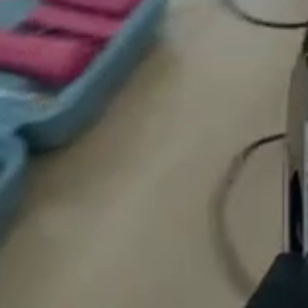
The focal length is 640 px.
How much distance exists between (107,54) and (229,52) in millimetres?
68

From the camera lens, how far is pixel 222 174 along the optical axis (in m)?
0.27

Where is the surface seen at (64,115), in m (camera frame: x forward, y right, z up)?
(0.270, -0.035, 0.015)

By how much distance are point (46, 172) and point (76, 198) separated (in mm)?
21

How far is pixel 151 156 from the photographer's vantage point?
0.918 ft

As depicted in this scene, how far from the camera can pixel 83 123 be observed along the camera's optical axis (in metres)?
0.29

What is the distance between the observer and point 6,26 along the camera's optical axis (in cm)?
32.6

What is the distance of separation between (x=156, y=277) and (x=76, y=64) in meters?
0.11

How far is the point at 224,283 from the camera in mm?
230

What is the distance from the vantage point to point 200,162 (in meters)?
0.27

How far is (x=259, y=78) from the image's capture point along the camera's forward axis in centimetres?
31.0

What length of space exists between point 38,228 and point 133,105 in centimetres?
7.8

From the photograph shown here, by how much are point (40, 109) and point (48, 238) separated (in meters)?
0.05

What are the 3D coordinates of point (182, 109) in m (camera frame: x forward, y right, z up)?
(0.300, 0.014, 0.020)

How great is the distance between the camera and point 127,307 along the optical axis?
229mm

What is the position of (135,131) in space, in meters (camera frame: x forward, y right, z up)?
(0.292, -0.007, 0.010)

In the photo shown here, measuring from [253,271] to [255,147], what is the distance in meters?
0.07

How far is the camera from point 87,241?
0.25m
